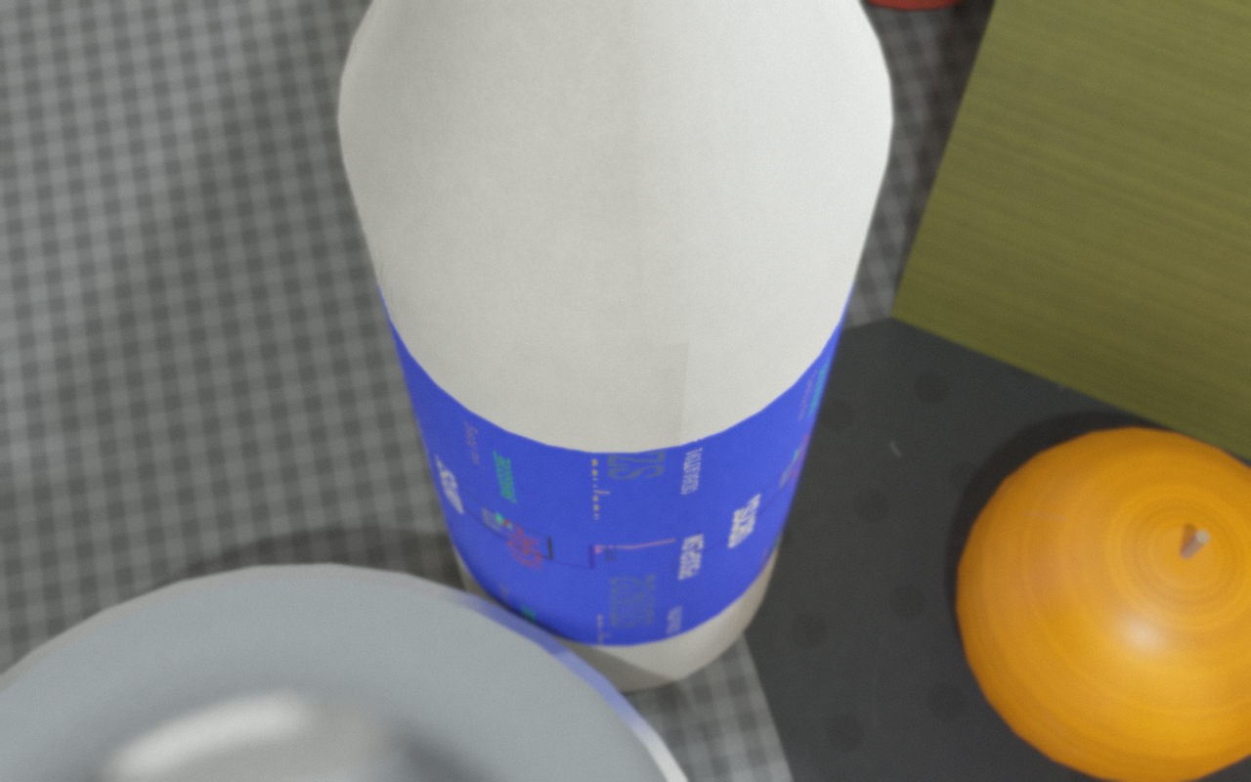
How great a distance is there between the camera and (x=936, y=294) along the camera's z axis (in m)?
0.404

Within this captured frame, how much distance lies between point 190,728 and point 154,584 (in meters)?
0.048

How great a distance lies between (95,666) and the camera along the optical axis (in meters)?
0.341

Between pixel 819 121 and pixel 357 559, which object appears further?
pixel 357 559

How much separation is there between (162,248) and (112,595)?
9.3cm

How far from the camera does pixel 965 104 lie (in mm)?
335

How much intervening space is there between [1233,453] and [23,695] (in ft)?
0.931

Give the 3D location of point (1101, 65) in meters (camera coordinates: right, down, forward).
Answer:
(0.088, -0.060, 0.307)

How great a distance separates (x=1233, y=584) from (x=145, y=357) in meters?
0.261

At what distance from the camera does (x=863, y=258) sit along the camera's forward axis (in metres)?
0.430

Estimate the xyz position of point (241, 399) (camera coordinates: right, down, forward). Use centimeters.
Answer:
(-9.5, 0.2, 41.4)

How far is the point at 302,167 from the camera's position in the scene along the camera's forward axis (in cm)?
44.0

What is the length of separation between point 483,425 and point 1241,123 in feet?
0.505

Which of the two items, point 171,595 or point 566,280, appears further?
point 171,595

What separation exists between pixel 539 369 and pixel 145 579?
0.206 m

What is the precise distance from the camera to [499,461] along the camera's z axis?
0.263 metres

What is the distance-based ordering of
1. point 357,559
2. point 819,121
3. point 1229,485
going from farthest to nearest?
point 357,559, point 1229,485, point 819,121

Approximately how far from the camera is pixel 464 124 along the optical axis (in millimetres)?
198

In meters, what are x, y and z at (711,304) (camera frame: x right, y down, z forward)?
(0.011, -0.011, 0.211)

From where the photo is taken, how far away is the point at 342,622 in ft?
1.150

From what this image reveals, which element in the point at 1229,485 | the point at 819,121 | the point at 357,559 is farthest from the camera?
the point at 357,559

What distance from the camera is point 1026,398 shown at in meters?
0.414

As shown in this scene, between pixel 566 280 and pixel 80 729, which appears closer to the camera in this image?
pixel 566 280
